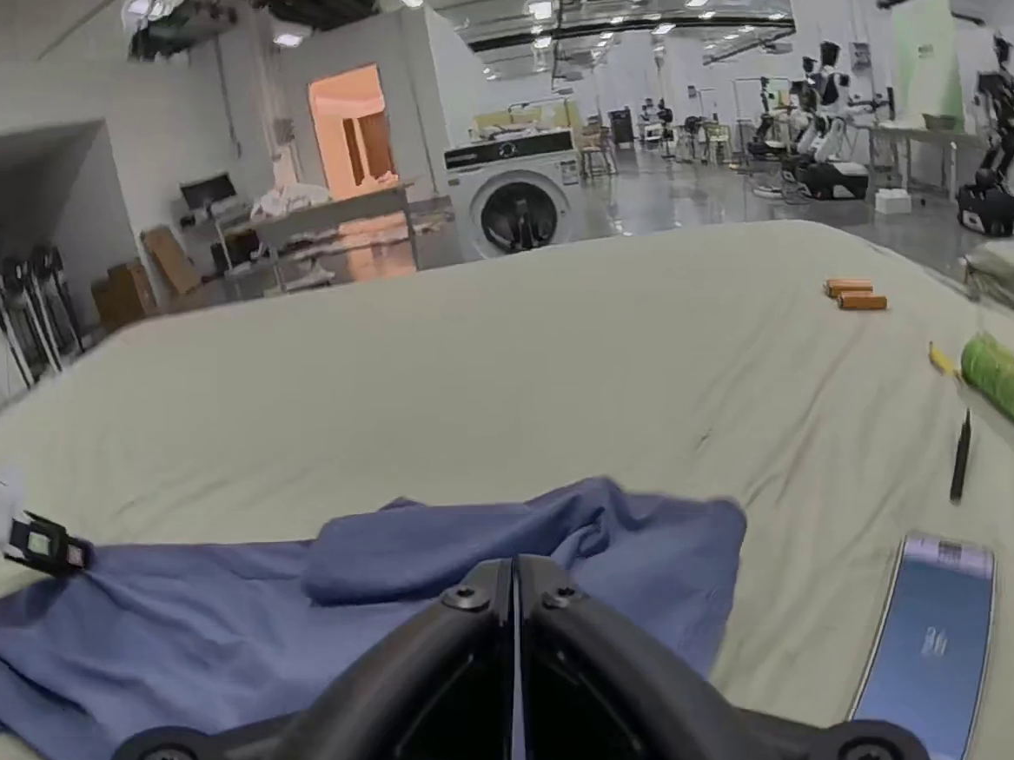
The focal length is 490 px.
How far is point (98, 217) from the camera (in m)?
4.283
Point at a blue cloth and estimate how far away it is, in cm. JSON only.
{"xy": [195, 637], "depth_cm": 26.7}
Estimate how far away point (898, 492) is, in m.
0.293
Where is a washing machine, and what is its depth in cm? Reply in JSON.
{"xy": [514, 188], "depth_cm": 219.1}
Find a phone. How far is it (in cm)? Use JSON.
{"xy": [931, 591], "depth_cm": 20.5}
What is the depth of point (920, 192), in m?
4.070
